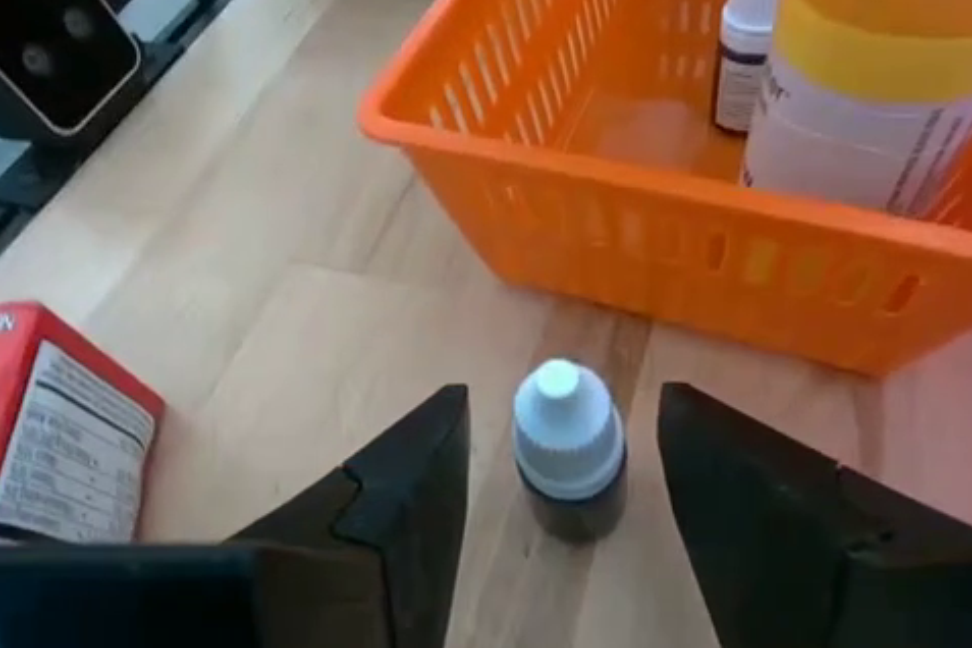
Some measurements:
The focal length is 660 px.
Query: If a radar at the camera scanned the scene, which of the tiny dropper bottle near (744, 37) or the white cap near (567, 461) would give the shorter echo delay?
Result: the white cap
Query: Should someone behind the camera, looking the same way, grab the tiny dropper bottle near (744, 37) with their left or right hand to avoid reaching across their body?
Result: right
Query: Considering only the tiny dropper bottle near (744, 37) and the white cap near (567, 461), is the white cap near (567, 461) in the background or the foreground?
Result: the foreground
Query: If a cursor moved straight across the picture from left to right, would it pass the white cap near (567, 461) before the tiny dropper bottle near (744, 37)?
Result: yes
